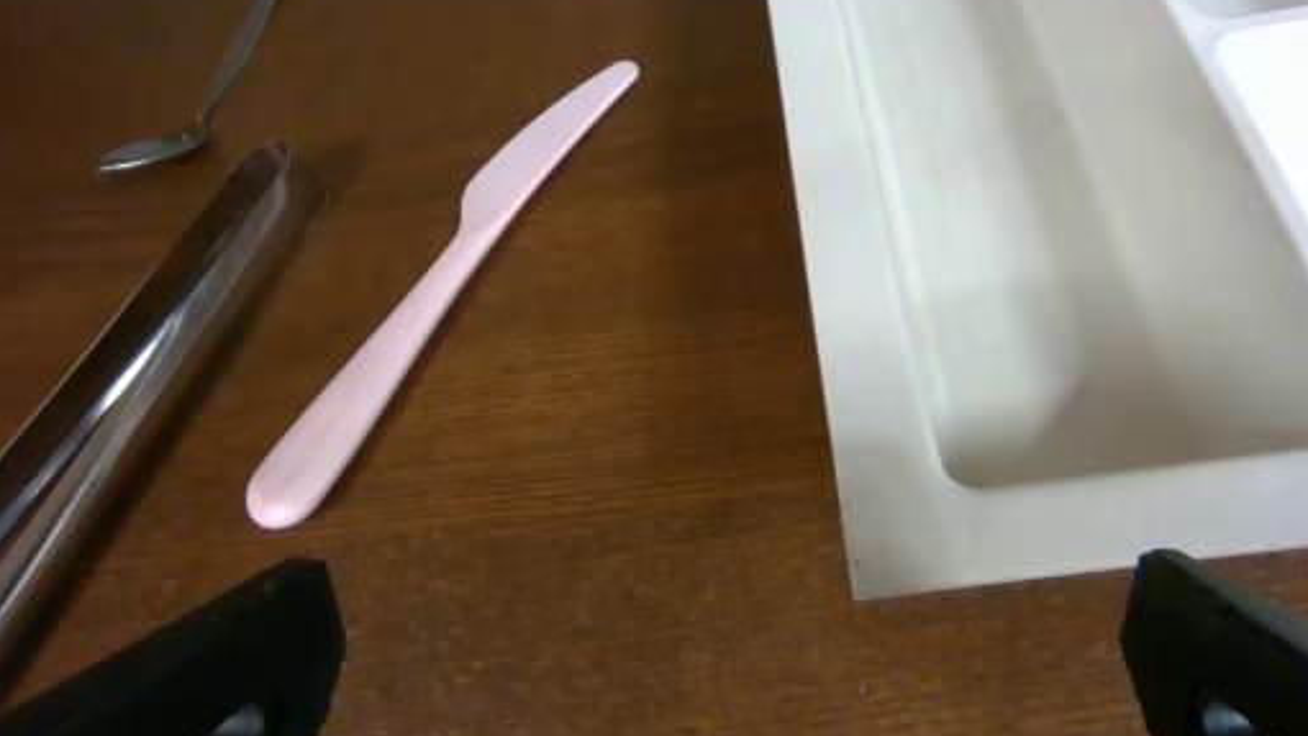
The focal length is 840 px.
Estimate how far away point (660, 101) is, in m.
0.27
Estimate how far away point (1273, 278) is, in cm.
16.7
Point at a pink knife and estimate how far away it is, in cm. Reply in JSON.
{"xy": [311, 455], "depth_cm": 21.8}
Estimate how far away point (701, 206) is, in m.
0.25
